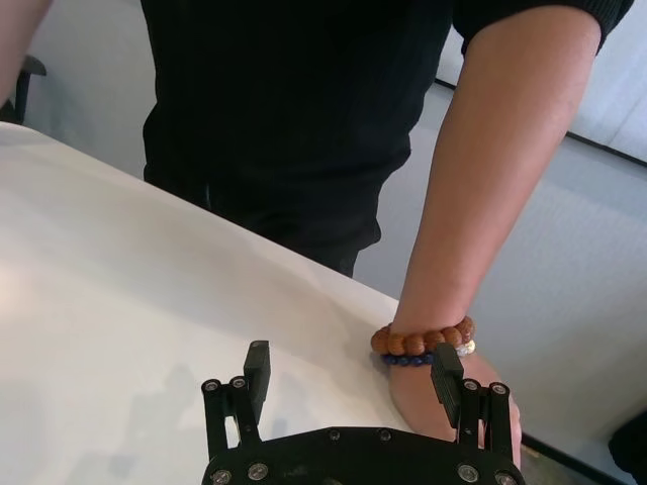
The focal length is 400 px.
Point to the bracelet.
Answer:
(425, 338)

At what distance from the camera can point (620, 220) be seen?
1.103 meters

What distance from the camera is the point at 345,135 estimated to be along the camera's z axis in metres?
0.424

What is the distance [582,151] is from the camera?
1.063 meters

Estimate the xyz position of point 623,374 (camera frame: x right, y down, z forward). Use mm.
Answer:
(946, 409, 1246)

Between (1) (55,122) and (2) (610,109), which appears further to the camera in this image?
(1) (55,122)

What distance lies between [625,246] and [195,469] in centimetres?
131.1

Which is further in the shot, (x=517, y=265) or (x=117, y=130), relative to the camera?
(x=117, y=130)

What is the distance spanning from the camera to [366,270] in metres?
1.418

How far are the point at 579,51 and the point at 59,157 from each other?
50.1cm

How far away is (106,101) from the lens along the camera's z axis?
4.748 ft

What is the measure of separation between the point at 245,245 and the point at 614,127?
1063 mm

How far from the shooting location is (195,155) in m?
0.496

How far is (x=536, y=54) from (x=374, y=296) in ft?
0.844

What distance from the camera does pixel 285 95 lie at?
40.2cm

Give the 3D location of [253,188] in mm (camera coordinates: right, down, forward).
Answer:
(-86, -69, 487)

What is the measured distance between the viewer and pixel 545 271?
121.8cm

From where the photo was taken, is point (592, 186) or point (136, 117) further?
point (136, 117)
